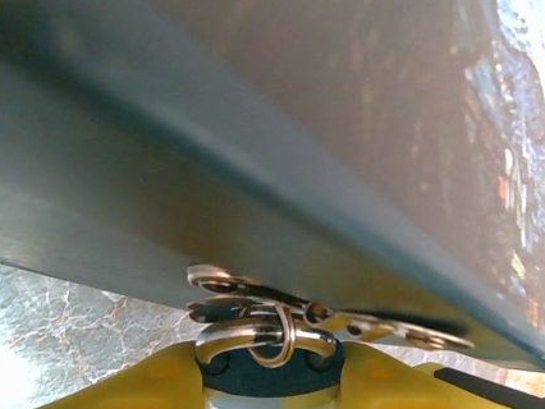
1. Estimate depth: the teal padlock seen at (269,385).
82 millimeters.
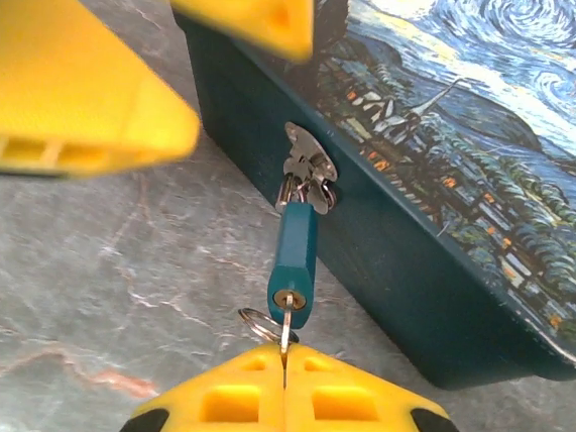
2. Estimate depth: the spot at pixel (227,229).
172 millimeters.
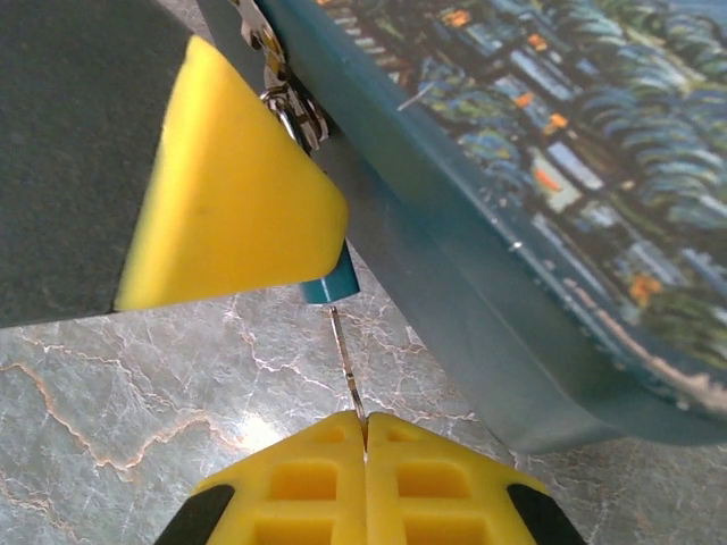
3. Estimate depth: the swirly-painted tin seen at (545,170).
43 millimeters.
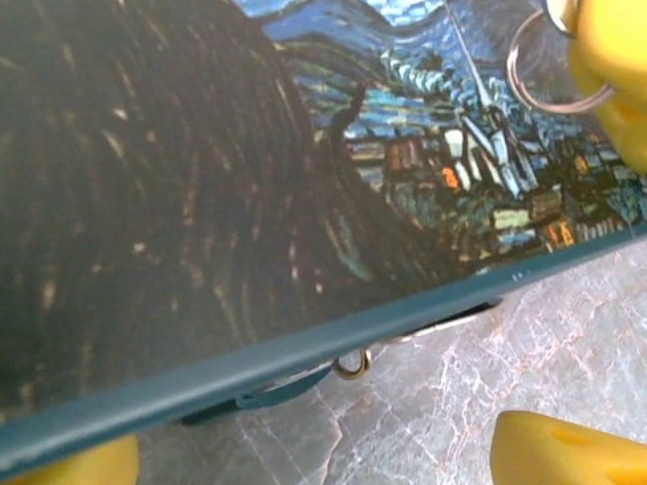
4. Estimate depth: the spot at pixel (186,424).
109 millimeters.
